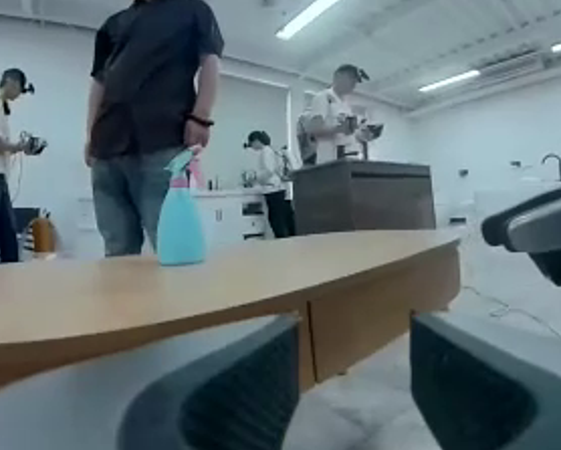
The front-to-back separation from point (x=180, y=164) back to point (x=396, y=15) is 2.27 meters.
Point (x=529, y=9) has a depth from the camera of 2.14 meters.
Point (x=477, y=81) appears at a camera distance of 3.86 meters.
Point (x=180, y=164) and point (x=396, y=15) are 3.56 meters apart.
